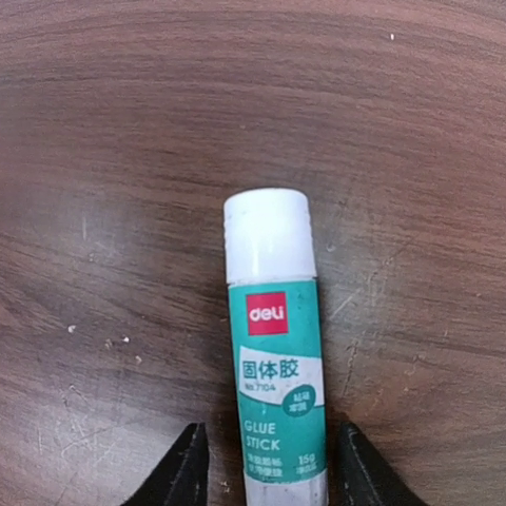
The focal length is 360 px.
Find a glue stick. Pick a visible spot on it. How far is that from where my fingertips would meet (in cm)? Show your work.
Where the fingertips would meet: at (270, 442), depth: about 9.2 cm
Glue stick: at (276, 348), depth: about 8.3 cm
Ahead = object depth - fingertip depth = 8.3 - 9.2 = -0.9 cm
Right of the fingertips: about 0.1 cm
Down from the fingertips: about -3.1 cm
Straight-line distance = sqrt(ahead^2 + right^2 + down^2) = sqrt((-0.9)^2 + 0.1^2 + (-3.1)^2) = 3.2 cm
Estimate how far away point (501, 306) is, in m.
0.100
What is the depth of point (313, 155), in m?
0.113
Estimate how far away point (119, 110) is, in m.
0.123
